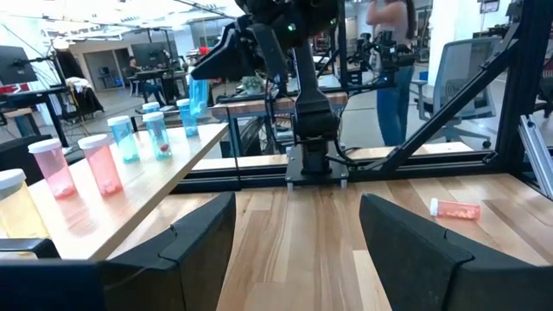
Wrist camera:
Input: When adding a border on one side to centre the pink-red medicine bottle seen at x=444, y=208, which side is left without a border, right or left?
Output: Left
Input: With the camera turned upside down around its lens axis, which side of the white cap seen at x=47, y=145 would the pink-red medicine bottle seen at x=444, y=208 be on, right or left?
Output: Left
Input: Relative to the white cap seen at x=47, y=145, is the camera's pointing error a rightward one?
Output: Yes
